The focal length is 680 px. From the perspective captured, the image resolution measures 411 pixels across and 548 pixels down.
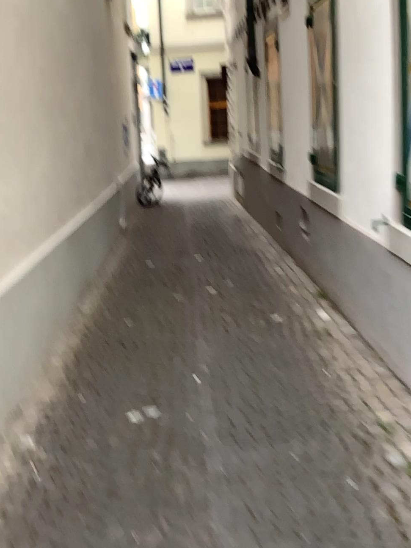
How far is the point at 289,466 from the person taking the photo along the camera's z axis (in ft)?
9.93

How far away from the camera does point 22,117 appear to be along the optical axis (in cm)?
416

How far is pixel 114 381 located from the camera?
13.7 ft

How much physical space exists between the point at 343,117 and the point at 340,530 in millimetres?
2901

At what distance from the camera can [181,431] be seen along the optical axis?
3443 mm

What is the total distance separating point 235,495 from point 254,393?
111cm

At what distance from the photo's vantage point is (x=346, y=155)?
456 centimetres

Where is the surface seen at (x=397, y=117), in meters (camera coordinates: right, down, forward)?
(0.97, -0.79, 3.51)

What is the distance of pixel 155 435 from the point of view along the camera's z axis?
341cm

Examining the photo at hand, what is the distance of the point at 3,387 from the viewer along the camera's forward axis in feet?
11.2

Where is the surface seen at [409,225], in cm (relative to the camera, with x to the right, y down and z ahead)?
(102, -24, 344)

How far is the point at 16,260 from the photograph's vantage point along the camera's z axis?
12.7 feet

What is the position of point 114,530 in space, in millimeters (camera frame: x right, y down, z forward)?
(-346, 975, 2587)

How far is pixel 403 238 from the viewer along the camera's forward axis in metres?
3.56

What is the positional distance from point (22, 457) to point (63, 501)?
0.46 metres

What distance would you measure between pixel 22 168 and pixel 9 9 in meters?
0.91
